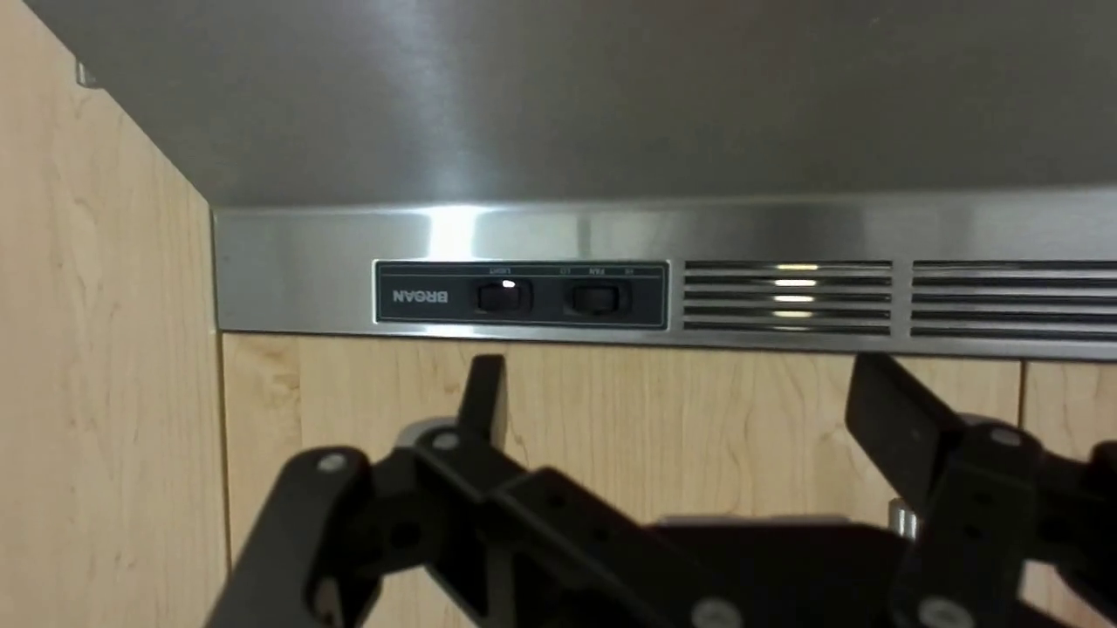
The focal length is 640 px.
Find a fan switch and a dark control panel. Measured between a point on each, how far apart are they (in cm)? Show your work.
Fan switch: at (596, 301), depth ~ 28.8 cm
Dark control panel: at (547, 299), depth ~ 29.6 cm
Gap across the image ~ 2.2 cm
Depth gap = 29.6 - 28.8 = 0.8 cm
Straight-line distance = sqrt(gap across the image**2 + depth gap**2) = sqrt(2.2**2 + 0.8**2) = 2.3 cm
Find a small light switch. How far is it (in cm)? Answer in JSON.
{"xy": [499, 299], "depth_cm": 30.3}
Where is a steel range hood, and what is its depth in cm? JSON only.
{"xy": [699, 130], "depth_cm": 22.3}
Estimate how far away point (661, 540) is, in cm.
8.2
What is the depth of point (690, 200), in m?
0.27
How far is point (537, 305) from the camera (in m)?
0.30
